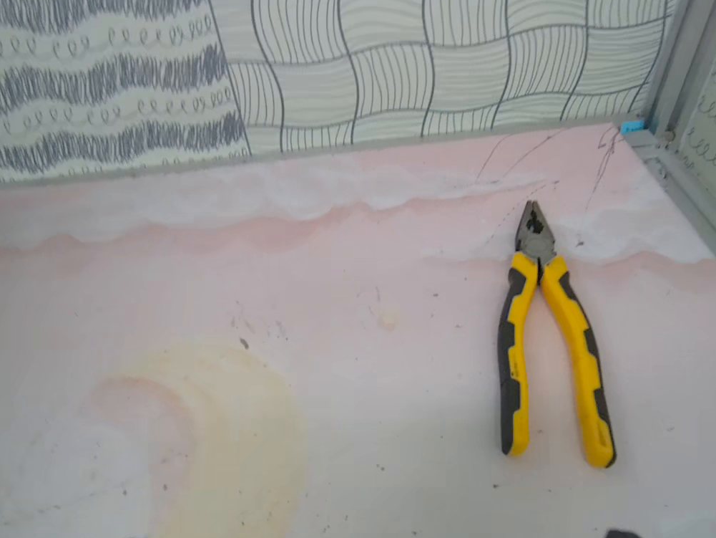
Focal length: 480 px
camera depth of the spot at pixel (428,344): 290 mm
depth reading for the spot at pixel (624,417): 248 mm
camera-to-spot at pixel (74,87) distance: 446 mm
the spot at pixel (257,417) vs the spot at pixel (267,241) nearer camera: The spot at pixel (257,417)
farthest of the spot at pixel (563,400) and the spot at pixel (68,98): The spot at pixel (68,98)
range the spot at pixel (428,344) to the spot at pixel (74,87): 388 mm
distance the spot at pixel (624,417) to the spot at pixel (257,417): 198 mm
